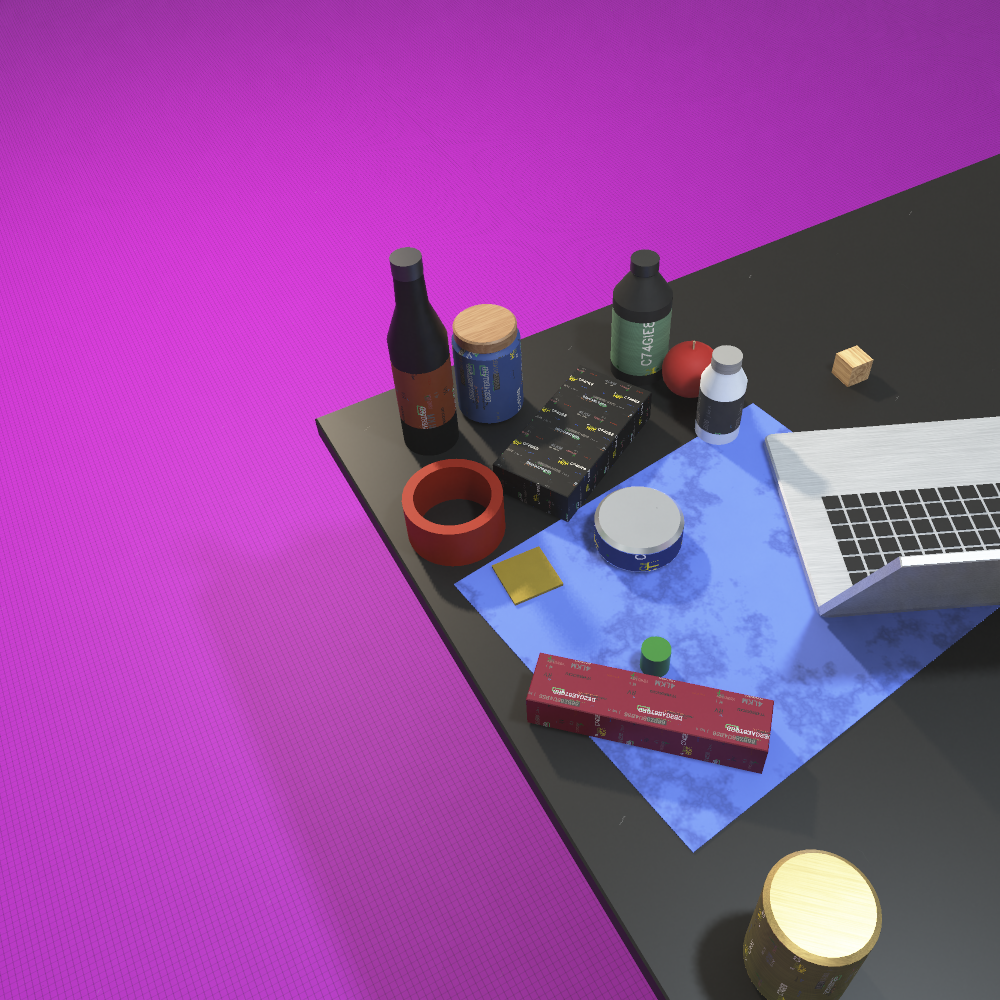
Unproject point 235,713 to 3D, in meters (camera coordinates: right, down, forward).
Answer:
(-0.417, 0.337, 1.610)

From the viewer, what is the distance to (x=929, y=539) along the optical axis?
95.9 cm

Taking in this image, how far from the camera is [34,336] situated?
227.7 centimetres

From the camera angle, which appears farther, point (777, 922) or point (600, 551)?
point (600, 551)

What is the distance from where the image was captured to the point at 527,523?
101.8 cm

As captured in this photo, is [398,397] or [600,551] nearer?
[600,551]

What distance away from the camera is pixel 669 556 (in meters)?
0.96

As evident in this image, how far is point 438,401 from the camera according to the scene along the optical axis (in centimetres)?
103.5

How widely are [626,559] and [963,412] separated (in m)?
0.43

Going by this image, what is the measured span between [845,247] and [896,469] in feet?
1.31

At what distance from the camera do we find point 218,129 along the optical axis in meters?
2.86

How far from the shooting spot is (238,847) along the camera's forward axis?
1.46 metres

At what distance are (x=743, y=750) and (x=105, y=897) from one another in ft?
3.38

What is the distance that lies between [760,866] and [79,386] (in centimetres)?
182.9

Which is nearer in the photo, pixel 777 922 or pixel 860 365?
pixel 777 922

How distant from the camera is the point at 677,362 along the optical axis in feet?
3.57

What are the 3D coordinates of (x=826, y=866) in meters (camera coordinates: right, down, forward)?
(0.213, 0.239, 0.666)
